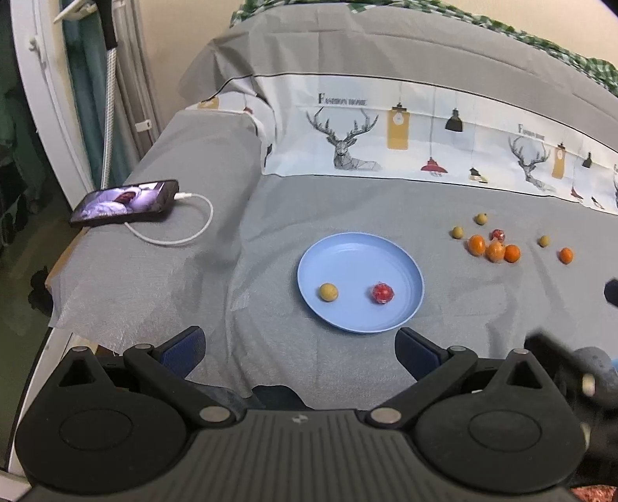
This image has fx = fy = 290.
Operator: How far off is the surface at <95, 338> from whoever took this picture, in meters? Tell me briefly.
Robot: The z-distance from the camera to the surface at <95, 338> is 0.215m.
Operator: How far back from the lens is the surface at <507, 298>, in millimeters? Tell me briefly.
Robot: The surface at <507, 298> is at a depth of 428mm.
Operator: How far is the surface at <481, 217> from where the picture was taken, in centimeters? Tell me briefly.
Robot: From where the picture was taken, the surface at <481, 217> is about 57.2cm away.
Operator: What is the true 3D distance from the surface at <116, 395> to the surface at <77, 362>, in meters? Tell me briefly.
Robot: The Euclidean distance from the surface at <116, 395> to the surface at <77, 362> measures 0.031m.
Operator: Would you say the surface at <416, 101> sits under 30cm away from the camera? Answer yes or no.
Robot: no
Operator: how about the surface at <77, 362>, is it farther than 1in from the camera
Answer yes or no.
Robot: yes
